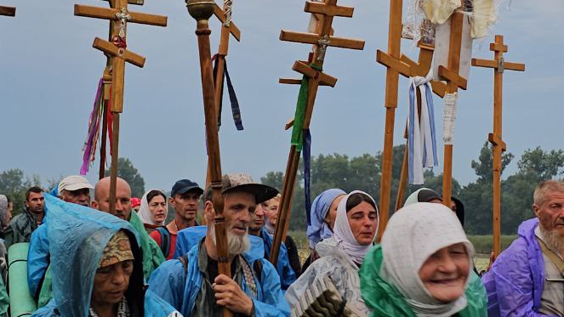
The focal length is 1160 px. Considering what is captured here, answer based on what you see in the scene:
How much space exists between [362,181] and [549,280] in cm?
5325

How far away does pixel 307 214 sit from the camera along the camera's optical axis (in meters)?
9.06

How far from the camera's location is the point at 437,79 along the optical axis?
8321 millimetres

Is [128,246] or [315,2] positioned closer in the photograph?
[128,246]

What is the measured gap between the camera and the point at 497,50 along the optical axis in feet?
36.9

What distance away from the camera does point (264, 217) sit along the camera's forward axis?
1004cm

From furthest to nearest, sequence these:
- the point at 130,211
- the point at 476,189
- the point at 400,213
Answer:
1. the point at 476,189
2. the point at 130,211
3. the point at 400,213

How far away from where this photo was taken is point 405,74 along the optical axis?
798 cm

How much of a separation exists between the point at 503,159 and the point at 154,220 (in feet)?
11.7

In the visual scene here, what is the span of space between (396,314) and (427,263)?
19cm

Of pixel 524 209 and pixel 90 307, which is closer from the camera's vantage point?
pixel 90 307

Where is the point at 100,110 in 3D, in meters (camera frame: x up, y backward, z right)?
(0.40, -9.58, -1.49)

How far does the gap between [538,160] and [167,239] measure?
4067 cm

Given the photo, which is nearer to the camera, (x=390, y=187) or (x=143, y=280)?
(x=143, y=280)

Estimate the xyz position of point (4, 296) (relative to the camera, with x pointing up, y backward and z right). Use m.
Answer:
(-0.82, -6.95, -1.64)

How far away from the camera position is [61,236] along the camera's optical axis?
16.1 feet

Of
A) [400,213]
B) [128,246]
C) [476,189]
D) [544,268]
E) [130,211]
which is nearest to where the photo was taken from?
[400,213]

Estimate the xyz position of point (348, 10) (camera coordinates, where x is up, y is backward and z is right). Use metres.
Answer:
(1.01, -7.88, 0.45)

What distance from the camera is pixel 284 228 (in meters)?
7.55

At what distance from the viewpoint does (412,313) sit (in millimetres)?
3765

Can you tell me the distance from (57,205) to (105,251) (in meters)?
0.45

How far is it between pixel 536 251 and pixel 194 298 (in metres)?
2.37

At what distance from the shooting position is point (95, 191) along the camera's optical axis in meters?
8.79
